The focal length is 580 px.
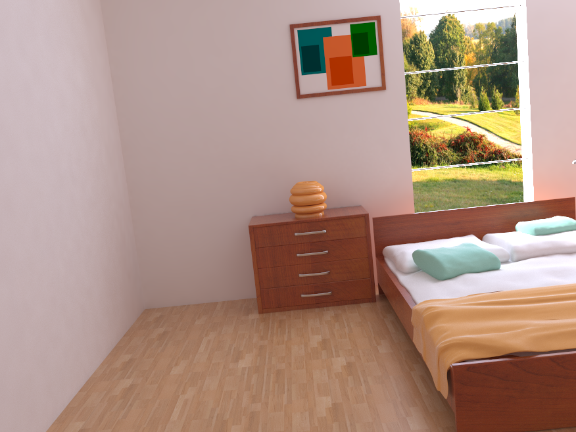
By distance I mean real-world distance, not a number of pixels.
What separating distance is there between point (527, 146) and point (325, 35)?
171cm

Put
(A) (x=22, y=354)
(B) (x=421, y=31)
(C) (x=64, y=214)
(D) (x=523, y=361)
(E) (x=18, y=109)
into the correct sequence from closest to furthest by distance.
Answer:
(D) (x=523, y=361), (A) (x=22, y=354), (E) (x=18, y=109), (C) (x=64, y=214), (B) (x=421, y=31)

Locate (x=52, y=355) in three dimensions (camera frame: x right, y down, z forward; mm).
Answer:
(-1114, 661, 2785)

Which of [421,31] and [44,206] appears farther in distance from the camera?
[421,31]

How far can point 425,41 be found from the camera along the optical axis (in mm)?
6168

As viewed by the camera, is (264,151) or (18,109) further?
(264,151)

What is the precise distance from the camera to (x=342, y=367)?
9.78ft

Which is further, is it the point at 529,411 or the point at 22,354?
the point at 22,354

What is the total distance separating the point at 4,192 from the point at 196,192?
1.89 meters

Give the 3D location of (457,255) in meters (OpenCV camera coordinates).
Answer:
(0.97, 0.23, 3.32)

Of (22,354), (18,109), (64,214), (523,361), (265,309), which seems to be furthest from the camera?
(265,309)

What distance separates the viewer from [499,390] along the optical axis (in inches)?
85.6

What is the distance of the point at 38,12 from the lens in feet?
9.95

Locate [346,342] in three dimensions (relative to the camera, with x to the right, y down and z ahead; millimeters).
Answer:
(332, 720, 3318)

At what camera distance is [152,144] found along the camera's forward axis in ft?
14.0

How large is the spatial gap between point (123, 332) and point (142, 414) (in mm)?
1245

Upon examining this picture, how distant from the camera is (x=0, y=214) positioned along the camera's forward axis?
2434 millimetres

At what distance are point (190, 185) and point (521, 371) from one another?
278cm

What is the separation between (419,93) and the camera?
624cm

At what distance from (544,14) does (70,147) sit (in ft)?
10.9

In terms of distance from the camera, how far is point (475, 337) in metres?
2.30

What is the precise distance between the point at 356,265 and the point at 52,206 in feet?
6.46

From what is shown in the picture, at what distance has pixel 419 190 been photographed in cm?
639
